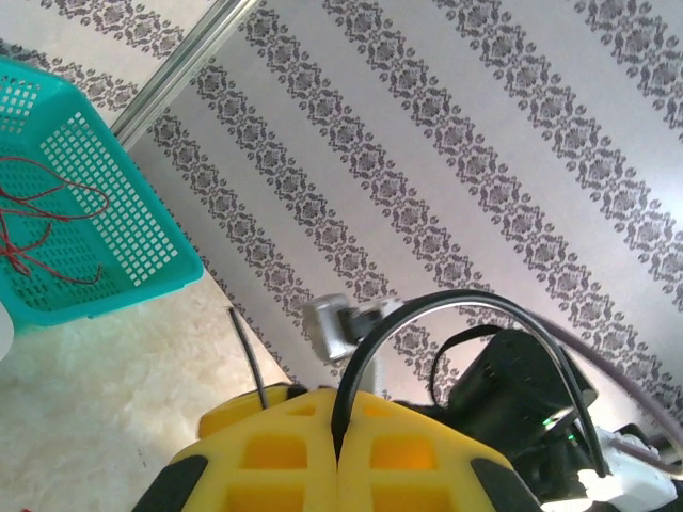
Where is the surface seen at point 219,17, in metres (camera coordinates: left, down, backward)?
(0.198, -0.416, -0.716)

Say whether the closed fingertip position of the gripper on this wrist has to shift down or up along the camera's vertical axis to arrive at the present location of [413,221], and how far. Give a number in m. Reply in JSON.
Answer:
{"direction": "up", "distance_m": 0.099}

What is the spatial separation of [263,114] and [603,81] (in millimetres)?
542

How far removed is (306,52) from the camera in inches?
28.10

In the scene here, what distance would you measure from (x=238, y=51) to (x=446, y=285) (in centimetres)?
55.3

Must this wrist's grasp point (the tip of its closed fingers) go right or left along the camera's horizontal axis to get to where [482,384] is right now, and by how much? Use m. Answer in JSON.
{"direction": "right", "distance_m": 0.086}

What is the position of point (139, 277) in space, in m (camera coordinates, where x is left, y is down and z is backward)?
(0.269, 0.025, -0.576)

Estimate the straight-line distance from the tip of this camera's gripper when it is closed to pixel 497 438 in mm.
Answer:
189

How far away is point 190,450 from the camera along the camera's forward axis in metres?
0.07

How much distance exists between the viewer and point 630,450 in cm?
38.2

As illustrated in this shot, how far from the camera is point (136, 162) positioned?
0.84 metres

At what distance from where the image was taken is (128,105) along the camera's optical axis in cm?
78.7

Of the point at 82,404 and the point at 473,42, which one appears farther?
the point at 473,42

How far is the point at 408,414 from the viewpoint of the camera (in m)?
0.08

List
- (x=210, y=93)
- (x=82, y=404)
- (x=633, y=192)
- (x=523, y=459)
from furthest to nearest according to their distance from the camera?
(x=210, y=93)
(x=633, y=192)
(x=82, y=404)
(x=523, y=459)

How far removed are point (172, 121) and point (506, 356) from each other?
769 millimetres

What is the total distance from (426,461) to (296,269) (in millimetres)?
726

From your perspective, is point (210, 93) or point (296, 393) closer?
point (296, 393)

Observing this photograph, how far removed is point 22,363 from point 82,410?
0.07m

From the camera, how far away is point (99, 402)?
452 millimetres

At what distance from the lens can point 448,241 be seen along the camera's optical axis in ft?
2.32

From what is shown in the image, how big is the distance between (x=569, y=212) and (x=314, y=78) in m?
0.47

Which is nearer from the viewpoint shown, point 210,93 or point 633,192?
point 633,192

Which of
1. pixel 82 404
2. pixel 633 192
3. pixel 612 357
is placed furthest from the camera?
pixel 612 357

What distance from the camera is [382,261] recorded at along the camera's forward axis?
744 millimetres

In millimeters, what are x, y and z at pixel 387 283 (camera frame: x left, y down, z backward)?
(-95, 42, -748)

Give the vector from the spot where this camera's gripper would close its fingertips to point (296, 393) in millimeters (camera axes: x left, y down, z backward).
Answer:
(27, 59, -199)
